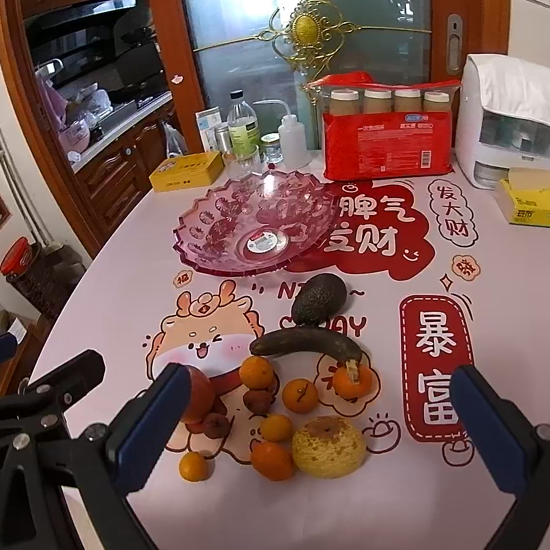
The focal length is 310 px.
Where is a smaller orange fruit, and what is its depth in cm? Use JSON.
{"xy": [300, 398], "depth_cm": 31.1}
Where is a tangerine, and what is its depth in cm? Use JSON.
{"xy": [273, 462], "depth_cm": 26.2}
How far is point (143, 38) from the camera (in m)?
1.449
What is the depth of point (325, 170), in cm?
66.1
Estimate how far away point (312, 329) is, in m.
0.372
